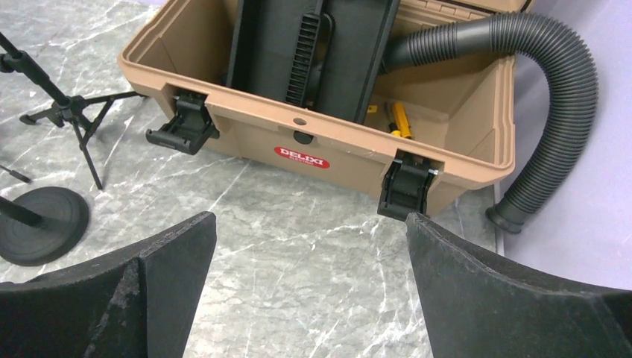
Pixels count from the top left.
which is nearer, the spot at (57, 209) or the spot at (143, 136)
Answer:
The spot at (57, 209).
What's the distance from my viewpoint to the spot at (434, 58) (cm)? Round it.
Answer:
43 cm.
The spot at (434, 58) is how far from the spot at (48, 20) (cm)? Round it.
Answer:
72 cm.
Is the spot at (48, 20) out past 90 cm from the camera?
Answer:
No.
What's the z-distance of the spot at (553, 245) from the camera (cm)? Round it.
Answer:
40 cm.
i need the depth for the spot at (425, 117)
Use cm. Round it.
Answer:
56 cm.
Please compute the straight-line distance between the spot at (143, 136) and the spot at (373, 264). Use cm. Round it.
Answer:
41 cm.
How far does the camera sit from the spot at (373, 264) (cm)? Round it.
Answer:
45 cm.
